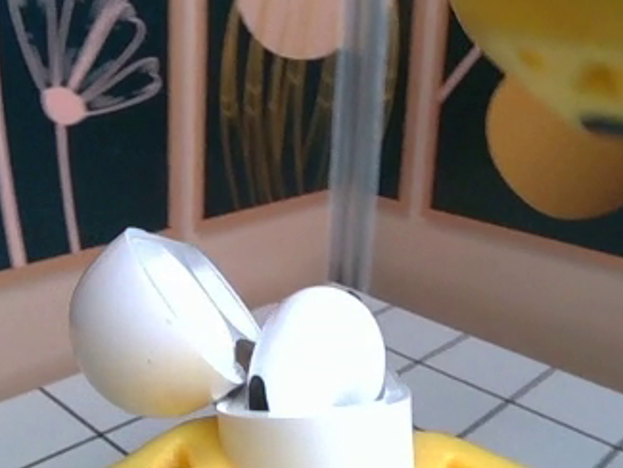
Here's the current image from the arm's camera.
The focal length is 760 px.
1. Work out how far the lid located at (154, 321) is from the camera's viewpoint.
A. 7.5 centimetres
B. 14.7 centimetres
A.
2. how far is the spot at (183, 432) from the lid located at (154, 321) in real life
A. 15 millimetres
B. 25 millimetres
A.
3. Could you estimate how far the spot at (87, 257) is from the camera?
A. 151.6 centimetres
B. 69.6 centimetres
B.
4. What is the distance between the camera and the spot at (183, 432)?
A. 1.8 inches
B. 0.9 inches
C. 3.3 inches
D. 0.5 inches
C.
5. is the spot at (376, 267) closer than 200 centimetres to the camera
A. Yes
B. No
A.
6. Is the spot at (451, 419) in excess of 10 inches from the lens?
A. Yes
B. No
A.
